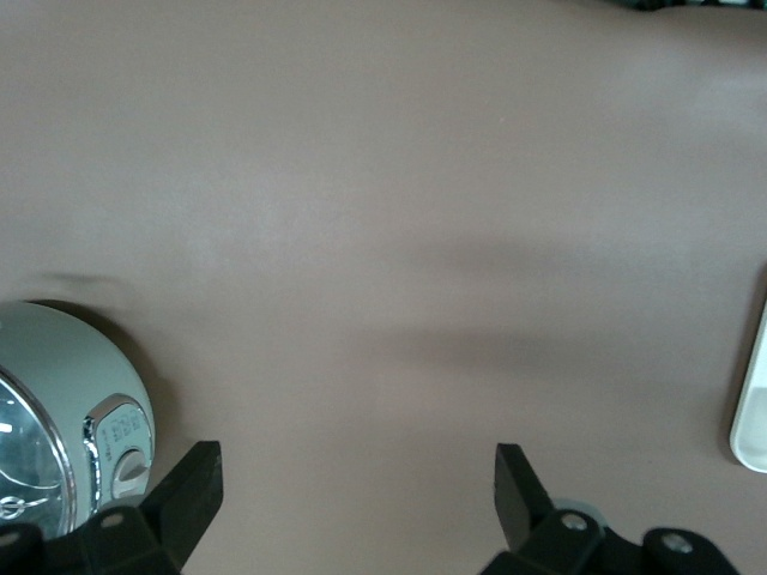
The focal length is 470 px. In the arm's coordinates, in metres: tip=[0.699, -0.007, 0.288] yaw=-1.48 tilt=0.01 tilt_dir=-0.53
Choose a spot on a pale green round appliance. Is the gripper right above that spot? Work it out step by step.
Pale green round appliance: pixel (76, 410)
Going straight down, the gripper lands at: (375, 333)
Gap right in the image ≈ -0.224 m
Gap up in the image ≈ -0.035 m
Image right, in the arm's axes = (cos(yaw), sin(yaw)) = (cos(-1.48), sin(-1.48)) = (0.091, -0.996)
Image up, in the arm's axes = (-sin(yaw), cos(yaw)) = (0.996, 0.091)
Move = gap right · image right + gap up · image up = -0.224 · (0.091, -0.996) + (-0.035) · (0.996, 0.091) = (-0.055, 0.220) m
Target = tip + move = (0.699, -0.007) + (-0.055, 0.220) = (0.644, 0.213) m
Distance to move = √((-0.055)² + 0.220²) = 0.227 m
Lined up (within 0.02 m)? 0.227 ≥ 0.02, so no
